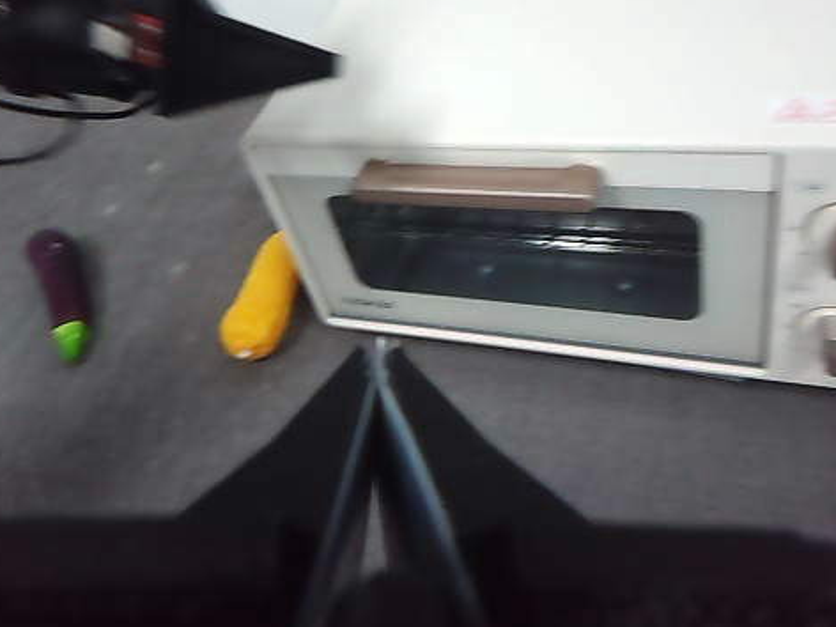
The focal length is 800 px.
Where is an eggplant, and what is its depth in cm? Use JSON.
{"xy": [62, 287], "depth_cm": 69.3}
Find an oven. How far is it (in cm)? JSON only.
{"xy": [601, 169], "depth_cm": 40.7}
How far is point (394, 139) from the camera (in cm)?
44.3
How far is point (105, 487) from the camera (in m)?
0.557
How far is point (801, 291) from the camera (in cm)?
41.9
